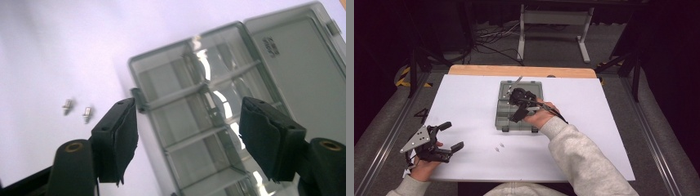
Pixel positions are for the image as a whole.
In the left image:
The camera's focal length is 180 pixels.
Prompt: Report the depth value at the point at (164, 86). Measure in m. A rough figure will do.
Response: Roughly 0.21 m.

Prompt: Can you tell how far the point at (34, 14) is from the camera (m)? A rough figure will do.
Response: Roughly 0.22 m.

Prompt: which is nearer, the dividers located at (191, 123) or the point at (253, 118)
Response: The point at (253, 118).

Prompt: Guess how far the point at (78, 66) is from the lens. Measure in m. A rough figure will do.
Response: Roughly 0.21 m.

Prompt: Distance to the point at (228, 181) exceeds distance to the point at (80, 144) by how much (m)? A rough figure will do.
Response: Roughly 0.11 m.

Prompt: Depth reading at the point at (9, 106) (m)? A rough figure will do.
Response: Roughly 0.20 m.

